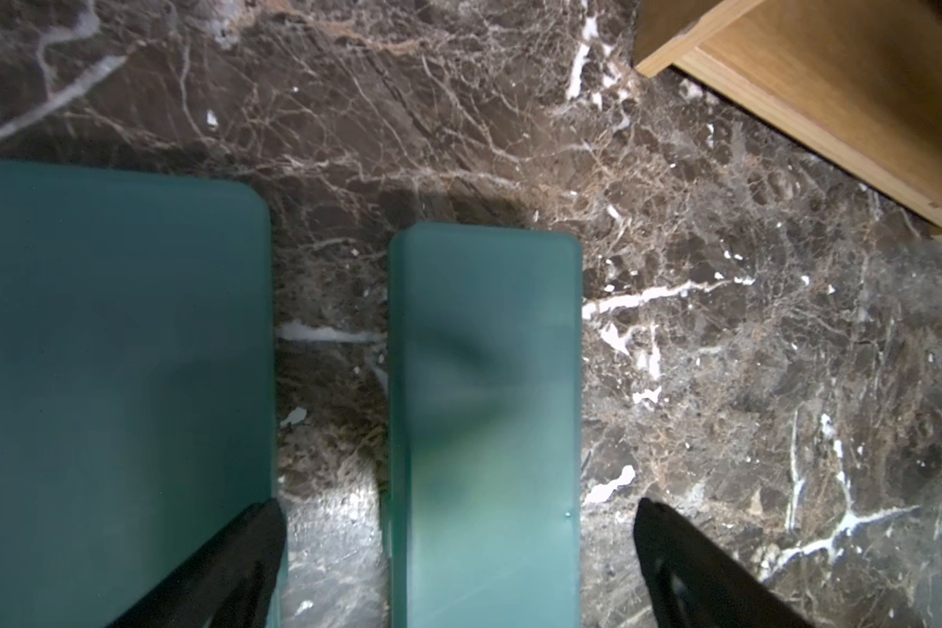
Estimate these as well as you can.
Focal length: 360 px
How far should the end effector advance along its axis to be level with the green case at <485, 286>? Use a full sentence.
Answer: The forward distance from the fingertips along the tool axis to the green case at <485, 286> is 2 inches.
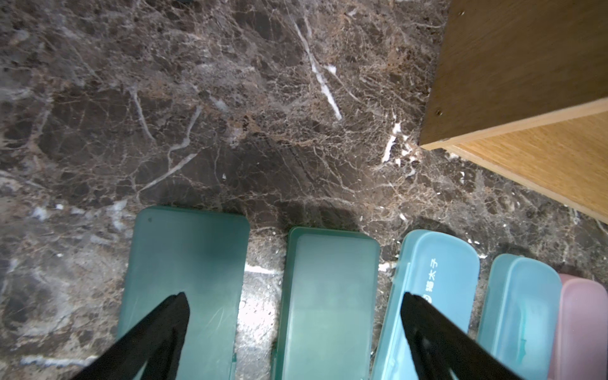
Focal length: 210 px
How far should the end effector advance along its axis to be level with the blue case at <438, 264>? Use a full sentence.
Answer: The forward distance from the fingertips along the tool axis to the blue case at <438, 264> is 3 inches.
